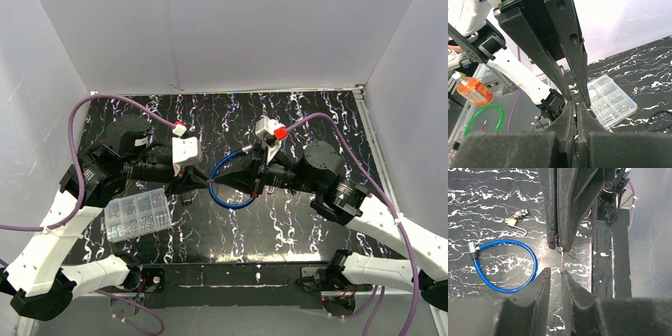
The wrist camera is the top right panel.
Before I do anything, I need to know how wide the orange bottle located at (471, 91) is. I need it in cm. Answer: roughly 10.6 cm
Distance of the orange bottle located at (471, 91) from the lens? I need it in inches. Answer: Roughly 27.8 in.
